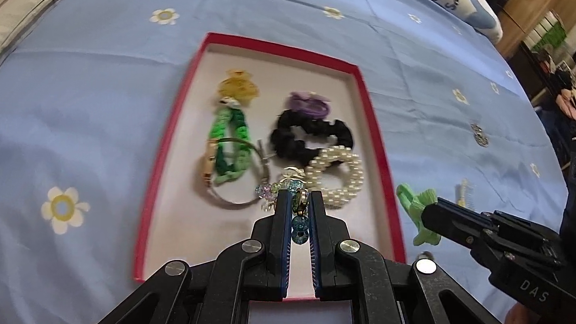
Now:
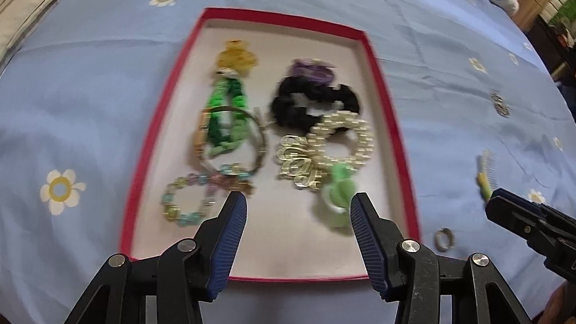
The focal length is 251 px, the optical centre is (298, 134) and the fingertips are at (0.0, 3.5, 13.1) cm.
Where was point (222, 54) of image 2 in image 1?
[224, 82]
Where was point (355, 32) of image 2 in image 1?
[348, 65]
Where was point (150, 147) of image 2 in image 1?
[159, 172]
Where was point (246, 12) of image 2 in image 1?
[247, 40]
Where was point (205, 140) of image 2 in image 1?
[213, 169]
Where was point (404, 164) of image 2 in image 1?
[392, 195]
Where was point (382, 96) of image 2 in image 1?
[372, 130]
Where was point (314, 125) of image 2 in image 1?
[313, 159]
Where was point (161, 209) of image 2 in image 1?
[170, 234]
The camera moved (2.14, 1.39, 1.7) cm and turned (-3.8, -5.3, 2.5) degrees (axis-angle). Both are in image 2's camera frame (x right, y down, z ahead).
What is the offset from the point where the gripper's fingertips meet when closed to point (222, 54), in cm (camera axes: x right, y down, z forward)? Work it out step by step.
Same point in image 1: (224, 82)
Lens distortion: too large to triangulate
Estimated depth ≈ 23.8 cm
Right of the camera ≈ -7.8 cm
Down from the camera ≈ -8.2 cm
Offset = (right, down, depth) - fingertips = (-7.8, -8.2, 23.8) - (0.0, 3.5, 13.1) = (-7.8, -11.7, 10.7) cm
Is that point where the fingertips would close? no
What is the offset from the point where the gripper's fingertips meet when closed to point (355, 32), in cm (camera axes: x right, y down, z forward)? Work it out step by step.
Same point in image 1: (348, 65)
Lens distortion: too large to triangulate
Estimated depth ≈ 30.7 cm
Right of the camera ≈ 7.6 cm
Down from the camera ≈ -13.6 cm
Offset = (right, down, depth) - fingertips = (7.6, -13.6, 30.7) - (0.0, 3.5, 13.1) = (7.6, -17.1, 17.6) cm
Is that point where the fingertips would close? no
